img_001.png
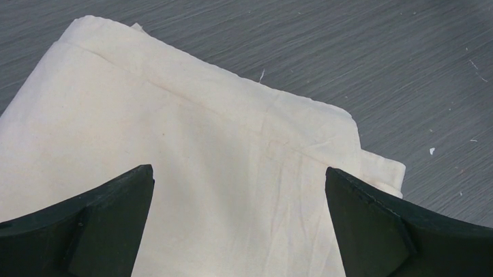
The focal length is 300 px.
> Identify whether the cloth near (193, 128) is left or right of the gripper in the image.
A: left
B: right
A
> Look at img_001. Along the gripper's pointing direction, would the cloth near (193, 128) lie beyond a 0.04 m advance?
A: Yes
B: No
A
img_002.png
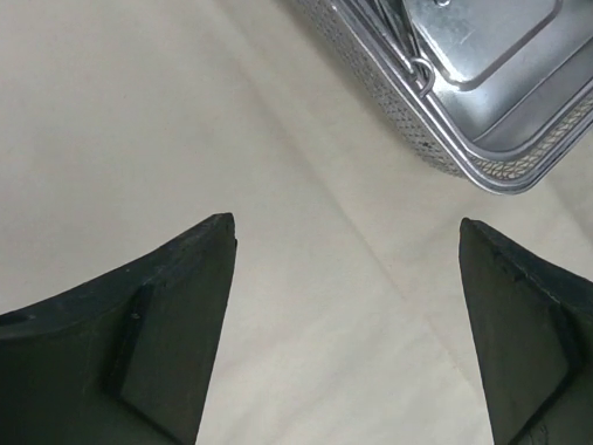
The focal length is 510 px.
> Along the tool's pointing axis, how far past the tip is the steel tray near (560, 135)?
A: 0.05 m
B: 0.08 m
B
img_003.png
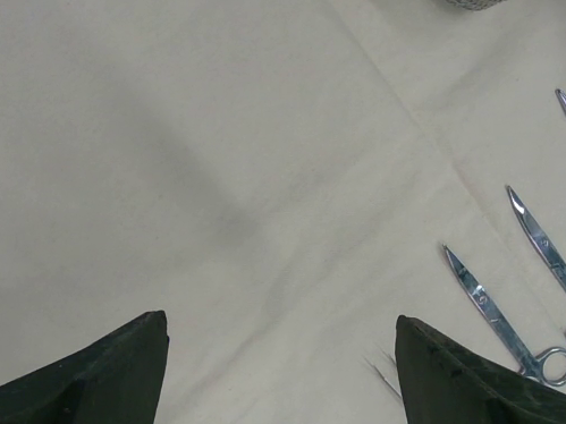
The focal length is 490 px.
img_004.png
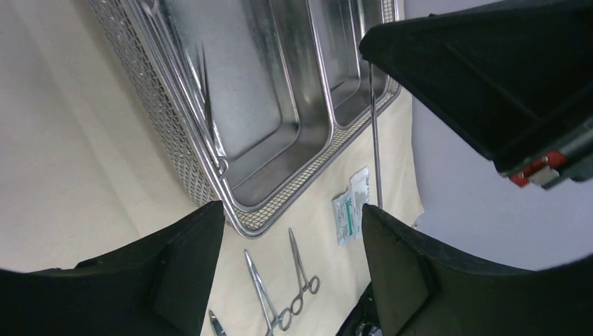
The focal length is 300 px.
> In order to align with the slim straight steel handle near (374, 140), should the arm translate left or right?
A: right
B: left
A
